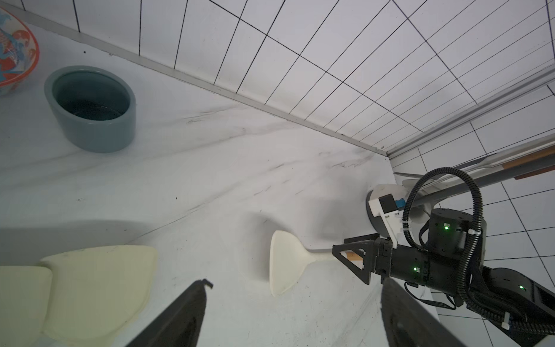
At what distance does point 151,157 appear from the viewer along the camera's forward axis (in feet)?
1.026

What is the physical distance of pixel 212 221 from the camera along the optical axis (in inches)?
12.91

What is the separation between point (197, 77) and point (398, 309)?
0.478m

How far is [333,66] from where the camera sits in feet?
1.442

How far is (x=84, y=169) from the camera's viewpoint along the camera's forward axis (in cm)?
26.5

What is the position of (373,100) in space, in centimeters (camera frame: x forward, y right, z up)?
(54.8, 27.0, 19.0)

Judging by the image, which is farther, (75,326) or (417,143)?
(417,143)

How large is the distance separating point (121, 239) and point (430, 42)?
24.96 inches

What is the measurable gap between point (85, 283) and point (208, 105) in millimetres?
306

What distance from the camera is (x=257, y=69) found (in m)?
0.429

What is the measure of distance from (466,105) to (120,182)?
0.893 m

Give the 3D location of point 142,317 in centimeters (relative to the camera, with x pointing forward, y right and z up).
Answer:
(24.6, -16.2, -16.2)

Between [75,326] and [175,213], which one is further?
[175,213]

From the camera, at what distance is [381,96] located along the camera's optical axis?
1.759 feet

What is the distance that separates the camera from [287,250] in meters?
0.364

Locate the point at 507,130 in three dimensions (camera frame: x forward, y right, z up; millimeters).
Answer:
(549, 666, 119)

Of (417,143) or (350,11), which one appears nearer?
(350,11)

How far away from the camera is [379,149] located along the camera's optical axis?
0.805 metres

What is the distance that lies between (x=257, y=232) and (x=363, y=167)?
17.81 inches

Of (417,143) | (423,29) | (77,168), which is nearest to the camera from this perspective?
(77,168)

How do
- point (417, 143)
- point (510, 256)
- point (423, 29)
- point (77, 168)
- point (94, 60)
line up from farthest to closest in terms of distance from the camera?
1. point (417, 143)
2. point (510, 256)
3. point (423, 29)
4. point (94, 60)
5. point (77, 168)

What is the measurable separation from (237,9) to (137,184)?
0.975 feet

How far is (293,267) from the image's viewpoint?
366 mm
